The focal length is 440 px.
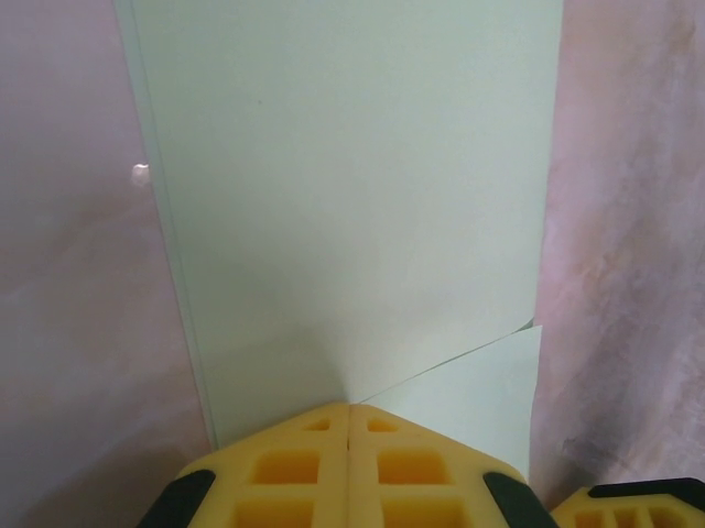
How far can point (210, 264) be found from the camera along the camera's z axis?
0.07m

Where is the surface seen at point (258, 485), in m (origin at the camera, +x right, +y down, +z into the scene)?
(-0.012, 0.031, 0.060)

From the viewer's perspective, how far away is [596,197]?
136 millimetres

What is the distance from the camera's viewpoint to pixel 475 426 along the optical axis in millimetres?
125

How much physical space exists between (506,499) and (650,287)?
164 millimetres

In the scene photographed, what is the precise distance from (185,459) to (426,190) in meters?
0.07

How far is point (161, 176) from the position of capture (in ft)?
0.20

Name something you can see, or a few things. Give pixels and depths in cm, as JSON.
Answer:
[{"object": "marbled table", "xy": [66, 329], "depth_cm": 5.9}]

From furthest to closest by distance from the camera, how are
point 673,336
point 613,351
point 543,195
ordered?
point 673,336 → point 613,351 → point 543,195

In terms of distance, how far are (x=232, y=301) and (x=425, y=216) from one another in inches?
1.79

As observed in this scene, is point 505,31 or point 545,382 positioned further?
point 545,382

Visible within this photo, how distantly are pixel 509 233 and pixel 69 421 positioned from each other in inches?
4.03

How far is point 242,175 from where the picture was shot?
69mm

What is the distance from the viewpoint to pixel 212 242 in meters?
0.07

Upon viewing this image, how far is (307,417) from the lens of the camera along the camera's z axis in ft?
0.27

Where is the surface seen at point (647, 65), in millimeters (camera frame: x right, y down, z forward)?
(96, -65, 137)

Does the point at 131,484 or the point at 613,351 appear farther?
the point at 613,351

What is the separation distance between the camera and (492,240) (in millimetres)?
110
